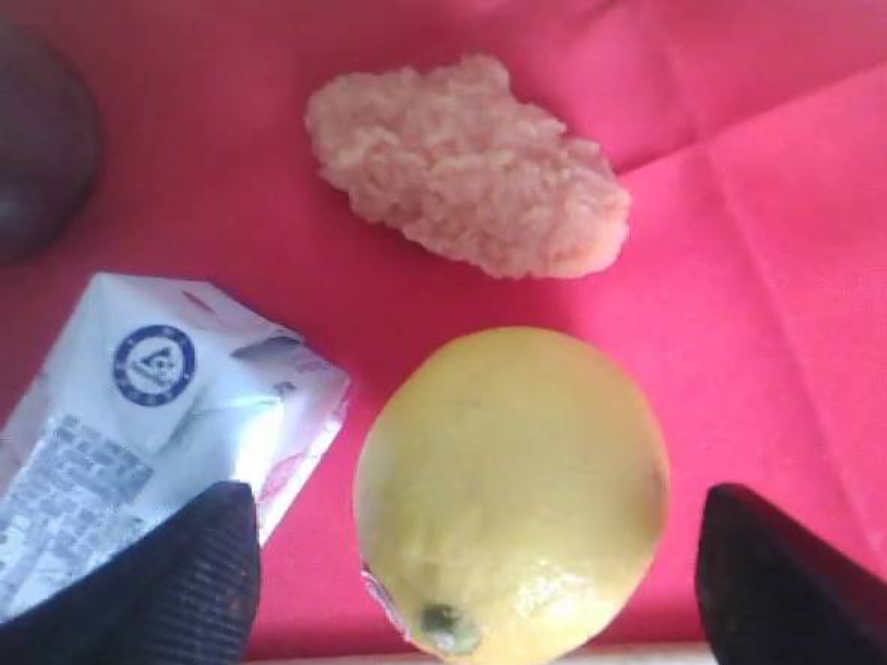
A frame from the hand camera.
Question: Which gripper-frame move puts the fingers right at the lemon at pixel (508, 495)? A rough figure will do. Use a full sentence.
Answer: Along the gripper's own axes, the lemon at pixel (508, 495) is offset from the fingertips by 3 mm right, 11 mm up and 5 mm back.

